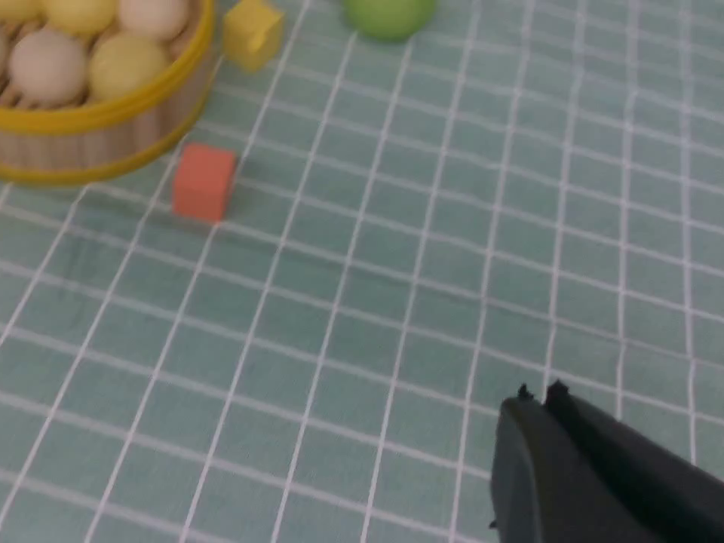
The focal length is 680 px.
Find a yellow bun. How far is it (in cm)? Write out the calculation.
Location: (130, 59)
Opposite edges: (90, 79), (159, 45)
Span in pixels = √((159 - 90)² + (79 - 45)²) = 77 px
Physical span ≈ 5.2 cm
Depth = focal length · physical span / span in pixels = 680 · 5.2 / 77 = 45.9 cm
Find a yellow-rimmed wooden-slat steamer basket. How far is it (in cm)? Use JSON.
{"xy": [77, 144], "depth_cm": 44.5}
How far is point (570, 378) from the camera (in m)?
0.439
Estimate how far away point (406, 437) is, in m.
0.410
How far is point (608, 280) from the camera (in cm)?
47.9
